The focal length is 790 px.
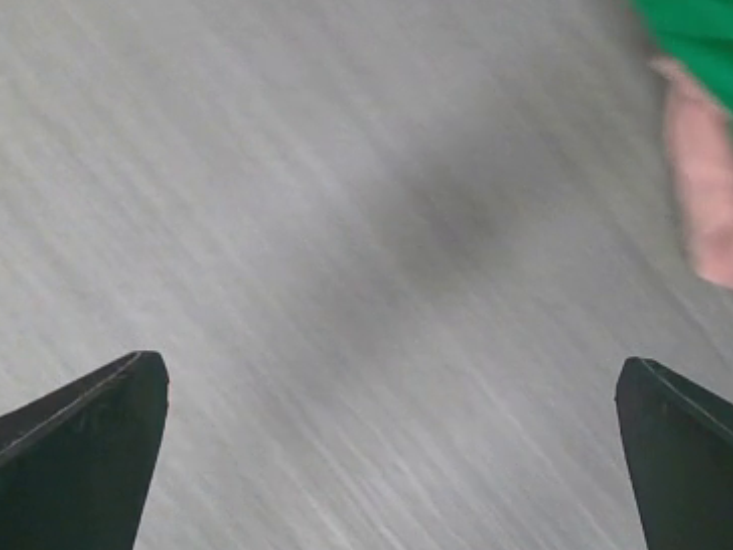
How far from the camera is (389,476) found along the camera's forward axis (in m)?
0.32

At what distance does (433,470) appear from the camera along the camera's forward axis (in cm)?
32.0

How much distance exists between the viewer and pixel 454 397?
1.043 feet

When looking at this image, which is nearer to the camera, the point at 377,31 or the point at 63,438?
the point at 63,438

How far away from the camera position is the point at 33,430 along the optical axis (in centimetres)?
10.3

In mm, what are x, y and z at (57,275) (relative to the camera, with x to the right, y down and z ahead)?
(-123, 0, 319)

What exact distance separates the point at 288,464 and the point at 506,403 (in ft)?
0.30

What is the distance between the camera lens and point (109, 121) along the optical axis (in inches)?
12.33

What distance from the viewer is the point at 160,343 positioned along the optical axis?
320 mm

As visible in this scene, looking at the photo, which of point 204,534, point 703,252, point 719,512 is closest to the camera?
point 719,512

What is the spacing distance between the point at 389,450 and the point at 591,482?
8.4 centimetres

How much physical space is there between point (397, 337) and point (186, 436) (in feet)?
0.31

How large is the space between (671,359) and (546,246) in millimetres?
69

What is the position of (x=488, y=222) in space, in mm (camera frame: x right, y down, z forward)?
(49, -21, 312)

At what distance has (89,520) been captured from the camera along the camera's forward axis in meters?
0.12

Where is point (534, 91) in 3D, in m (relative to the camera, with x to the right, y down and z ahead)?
(0.066, -0.072, 0.307)

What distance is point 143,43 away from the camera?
1.017ft

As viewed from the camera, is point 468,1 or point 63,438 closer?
point 63,438

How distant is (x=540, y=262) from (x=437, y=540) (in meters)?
0.12

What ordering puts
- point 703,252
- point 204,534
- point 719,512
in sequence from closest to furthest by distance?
point 719,512
point 703,252
point 204,534

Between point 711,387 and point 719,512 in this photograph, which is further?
point 711,387

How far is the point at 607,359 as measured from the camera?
0.32 meters

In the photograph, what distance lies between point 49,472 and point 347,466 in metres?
0.23
